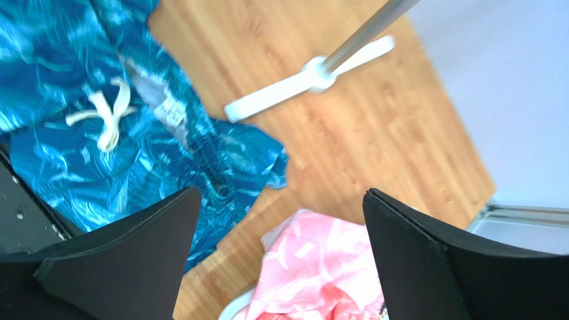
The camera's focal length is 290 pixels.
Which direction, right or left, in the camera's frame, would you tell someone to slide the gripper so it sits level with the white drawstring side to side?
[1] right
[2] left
[2] left
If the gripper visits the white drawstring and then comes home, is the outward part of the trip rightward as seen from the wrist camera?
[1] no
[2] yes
[1] no
